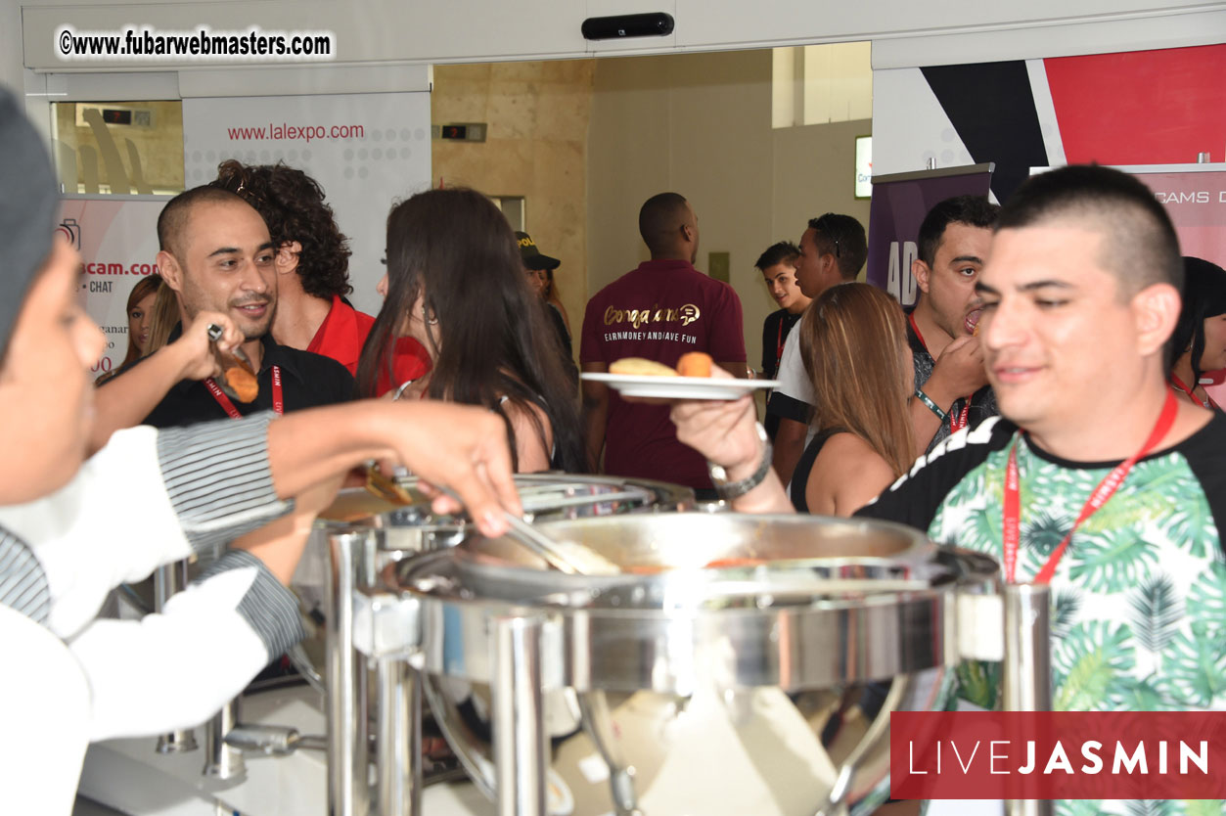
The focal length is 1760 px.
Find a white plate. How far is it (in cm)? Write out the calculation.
Location: (678, 386)
Opposite edges: (580, 377), (776, 386)
Apparent size = sqrt((776 - 580)^2 + (386 - 377)^2) = 196 px
Physical size ≈ 16.1 cm
Depth = focal length * physical size / apparent size = 1760 * 16.1 / 196 = 144.6 cm
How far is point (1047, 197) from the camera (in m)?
1.626
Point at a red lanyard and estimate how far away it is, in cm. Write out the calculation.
Location: (1090, 504)
Opposite edges: (1004, 548), (1178, 411)
Apparent size = sqrt((1178 - 1004)^2 + (548 - 411)^2) = 221 px
Physical size ≈ 19.5 cm
Depth = focal length * physical size / apparent size = 1760 * 19.5 / 221 = 155.3 cm
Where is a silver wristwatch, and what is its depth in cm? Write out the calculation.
Location: (747, 481)
Opposite edges: (716, 494), (770, 445)
Apparent size = sqrt((770 - 716)^2 + (494 - 445)^2) = 73 px
Physical size ≈ 7.3 cm
Depth = focal length * physical size / apparent size = 1760 * 7.3 / 73 = 176.0 cm
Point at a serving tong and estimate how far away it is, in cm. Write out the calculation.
Location: (519, 530)
Opposite edges: (367, 476), (619, 572)
Apparent size = sqrt((619 - 367)^2 + (572 - 476)^2) = 270 px
Physical size ≈ 20.0 cm
Depth = focal length * physical size / apparent size = 1760 * 20.0 / 270 = 130.4 cm
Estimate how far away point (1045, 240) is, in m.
1.601
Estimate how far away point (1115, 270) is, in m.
1.588
